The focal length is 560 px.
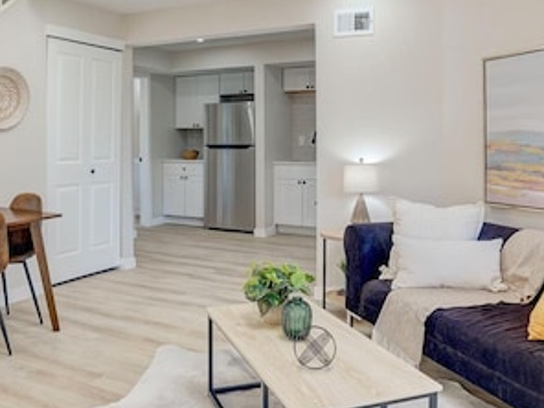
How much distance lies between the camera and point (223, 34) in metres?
4.83

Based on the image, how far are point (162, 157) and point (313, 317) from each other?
20.2 ft

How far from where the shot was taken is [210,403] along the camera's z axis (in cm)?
282

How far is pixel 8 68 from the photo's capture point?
13.4 ft

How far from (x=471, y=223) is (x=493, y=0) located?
149 cm

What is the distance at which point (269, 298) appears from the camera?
2.51 metres

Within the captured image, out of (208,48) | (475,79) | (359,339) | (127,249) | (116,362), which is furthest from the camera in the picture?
(208,48)

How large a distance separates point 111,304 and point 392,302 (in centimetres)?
224

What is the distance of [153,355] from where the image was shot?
3378 millimetres

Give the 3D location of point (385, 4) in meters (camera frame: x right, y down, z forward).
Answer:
(0.87, -1.55, 4.24)

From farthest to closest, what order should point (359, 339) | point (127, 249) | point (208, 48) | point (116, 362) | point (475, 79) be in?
point (208, 48) > point (127, 249) > point (475, 79) > point (116, 362) > point (359, 339)

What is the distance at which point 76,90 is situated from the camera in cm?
484

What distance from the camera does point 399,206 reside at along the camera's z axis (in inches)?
143

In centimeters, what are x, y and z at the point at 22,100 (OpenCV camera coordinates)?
(-201, -84, 425)

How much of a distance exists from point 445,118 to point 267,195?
143 inches

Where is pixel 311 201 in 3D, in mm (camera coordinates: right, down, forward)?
(484, -62, 7240)

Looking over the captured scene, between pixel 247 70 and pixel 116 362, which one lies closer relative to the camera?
pixel 116 362

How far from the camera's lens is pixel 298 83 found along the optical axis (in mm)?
7461

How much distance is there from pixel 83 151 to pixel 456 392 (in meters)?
3.61

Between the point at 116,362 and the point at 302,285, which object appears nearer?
the point at 302,285

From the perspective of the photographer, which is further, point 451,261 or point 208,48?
point 208,48

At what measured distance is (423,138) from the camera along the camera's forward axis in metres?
4.25

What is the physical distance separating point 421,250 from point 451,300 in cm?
34
